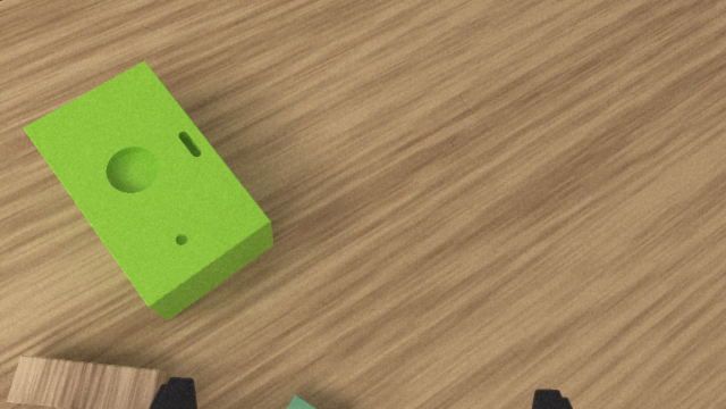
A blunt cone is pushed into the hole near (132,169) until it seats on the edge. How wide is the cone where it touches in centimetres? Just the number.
2.7
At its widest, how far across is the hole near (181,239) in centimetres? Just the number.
0.6
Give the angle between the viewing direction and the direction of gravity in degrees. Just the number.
21
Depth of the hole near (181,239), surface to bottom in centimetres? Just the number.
0.4
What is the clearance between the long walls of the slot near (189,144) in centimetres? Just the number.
0.5
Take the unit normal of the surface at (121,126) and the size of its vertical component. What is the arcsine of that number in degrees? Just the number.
90
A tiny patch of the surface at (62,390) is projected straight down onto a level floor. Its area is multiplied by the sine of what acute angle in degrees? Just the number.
90
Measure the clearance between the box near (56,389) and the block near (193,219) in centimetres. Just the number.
2.8
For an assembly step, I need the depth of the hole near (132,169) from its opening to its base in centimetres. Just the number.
0.7
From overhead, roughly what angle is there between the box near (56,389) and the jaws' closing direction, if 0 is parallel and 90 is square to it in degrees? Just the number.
4
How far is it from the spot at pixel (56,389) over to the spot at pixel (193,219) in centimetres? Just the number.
11.0
